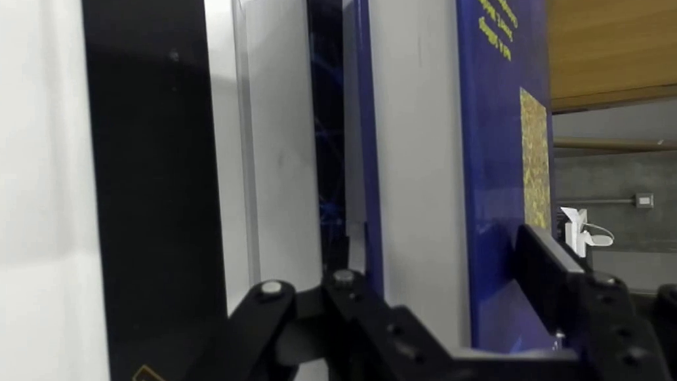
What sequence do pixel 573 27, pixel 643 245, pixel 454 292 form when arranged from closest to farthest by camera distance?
pixel 454 292 < pixel 643 245 < pixel 573 27

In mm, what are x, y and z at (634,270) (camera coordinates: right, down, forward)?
(1774, 479, 2614)

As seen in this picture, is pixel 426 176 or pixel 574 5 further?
pixel 574 5

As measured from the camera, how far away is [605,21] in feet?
10.085

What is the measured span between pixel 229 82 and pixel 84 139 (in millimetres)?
109

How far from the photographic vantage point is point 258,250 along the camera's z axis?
23.3cm

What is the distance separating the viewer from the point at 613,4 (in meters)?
3.056

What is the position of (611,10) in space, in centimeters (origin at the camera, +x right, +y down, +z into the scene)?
(189.9, -125.4, 305.4)

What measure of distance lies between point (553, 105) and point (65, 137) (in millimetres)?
3564

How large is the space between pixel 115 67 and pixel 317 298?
0.118 meters

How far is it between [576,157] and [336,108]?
309.7 centimetres

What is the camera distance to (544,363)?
0.295 ft

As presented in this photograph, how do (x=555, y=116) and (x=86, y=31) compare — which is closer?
(x=86, y=31)

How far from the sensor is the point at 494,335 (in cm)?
14.2

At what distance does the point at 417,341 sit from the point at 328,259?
121 millimetres

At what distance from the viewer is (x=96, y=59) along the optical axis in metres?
0.165

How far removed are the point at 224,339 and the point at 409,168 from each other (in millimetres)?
73

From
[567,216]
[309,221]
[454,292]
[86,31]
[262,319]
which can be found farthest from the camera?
[567,216]

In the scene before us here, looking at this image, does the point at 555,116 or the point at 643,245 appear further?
the point at 555,116

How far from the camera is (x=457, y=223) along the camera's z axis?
0.133 meters

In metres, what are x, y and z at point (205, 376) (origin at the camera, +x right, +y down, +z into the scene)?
(-0.025, 0.036, 0.087)

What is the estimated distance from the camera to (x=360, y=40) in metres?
0.143

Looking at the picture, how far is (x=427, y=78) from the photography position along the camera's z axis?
13.6 cm
